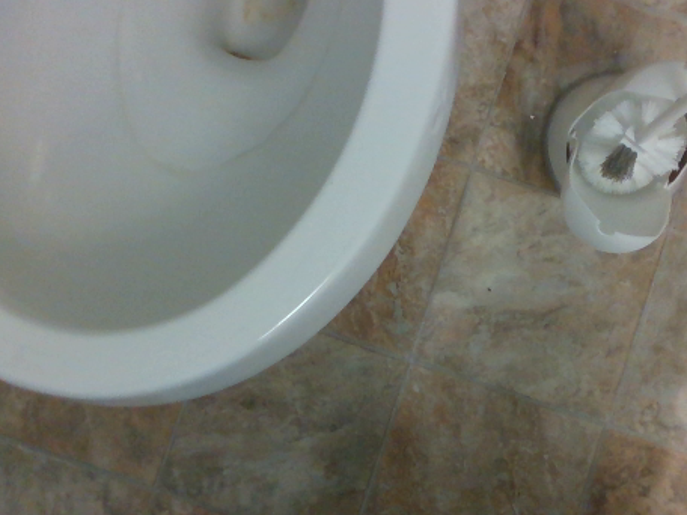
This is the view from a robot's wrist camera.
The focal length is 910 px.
Can you see a bowl? -> yes
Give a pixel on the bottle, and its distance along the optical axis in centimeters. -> can't see any bottle
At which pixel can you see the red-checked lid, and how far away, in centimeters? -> not in this picture
